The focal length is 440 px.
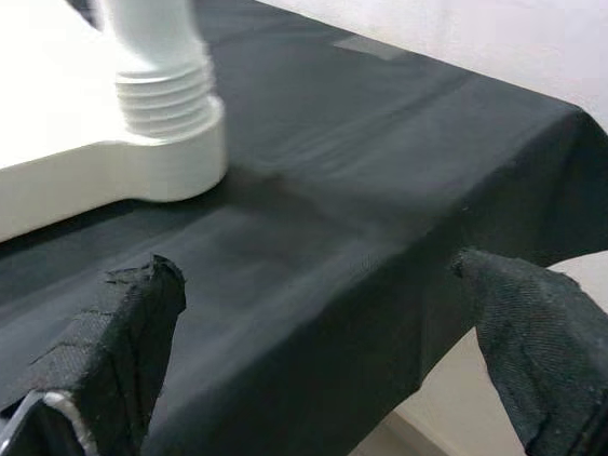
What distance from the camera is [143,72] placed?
203 millimetres

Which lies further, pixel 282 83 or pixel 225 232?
pixel 282 83

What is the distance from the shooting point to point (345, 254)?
21.4 cm

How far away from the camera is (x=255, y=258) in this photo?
20.7cm

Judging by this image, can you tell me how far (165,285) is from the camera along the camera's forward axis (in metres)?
0.090

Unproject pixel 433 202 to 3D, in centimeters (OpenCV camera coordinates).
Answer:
(7.2, -1.4, 24.5)

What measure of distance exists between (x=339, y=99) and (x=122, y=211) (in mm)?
187

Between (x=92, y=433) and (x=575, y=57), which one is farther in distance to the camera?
(x=575, y=57)

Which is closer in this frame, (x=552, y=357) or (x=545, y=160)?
(x=552, y=357)

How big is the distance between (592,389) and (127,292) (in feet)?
0.251

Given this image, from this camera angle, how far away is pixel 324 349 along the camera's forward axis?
19.6cm

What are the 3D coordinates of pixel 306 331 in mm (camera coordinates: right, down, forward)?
(1, 44, 186)

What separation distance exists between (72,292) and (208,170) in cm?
9.3

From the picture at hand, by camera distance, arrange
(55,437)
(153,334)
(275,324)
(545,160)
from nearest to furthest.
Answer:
(55,437) → (153,334) → (275,324) → (545,160)

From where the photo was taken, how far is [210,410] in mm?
156

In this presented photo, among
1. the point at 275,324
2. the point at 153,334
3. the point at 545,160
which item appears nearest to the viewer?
the point at 153,334

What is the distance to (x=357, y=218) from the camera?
233mm

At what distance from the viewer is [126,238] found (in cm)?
21.6

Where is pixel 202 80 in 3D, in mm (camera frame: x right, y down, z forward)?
(-51, -74, 219)

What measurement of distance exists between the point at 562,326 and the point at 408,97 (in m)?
0.298

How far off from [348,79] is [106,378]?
0.344m

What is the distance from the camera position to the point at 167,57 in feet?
0.666

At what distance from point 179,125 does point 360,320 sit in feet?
0.431
